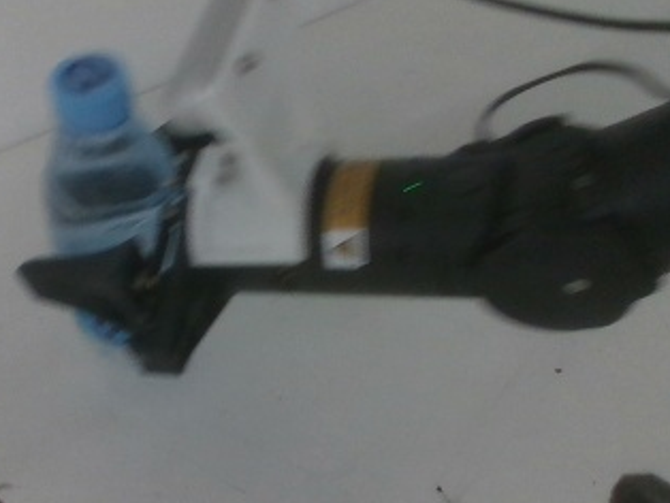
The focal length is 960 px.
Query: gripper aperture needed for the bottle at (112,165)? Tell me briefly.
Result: Roughly 4.9 centimeters.
